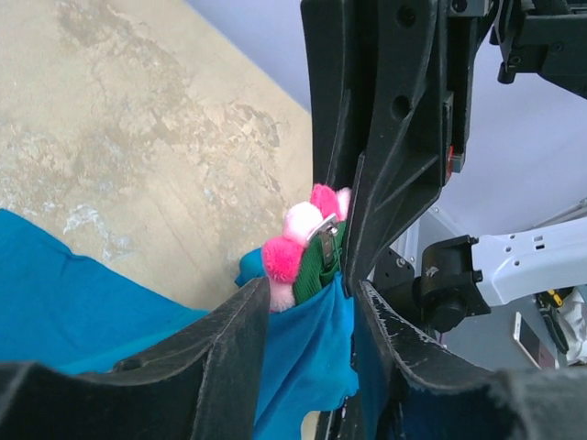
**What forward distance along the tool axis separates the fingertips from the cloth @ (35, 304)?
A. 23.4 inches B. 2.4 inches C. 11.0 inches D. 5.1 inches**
B. 2.4 inches

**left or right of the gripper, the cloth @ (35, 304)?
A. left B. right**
A. left

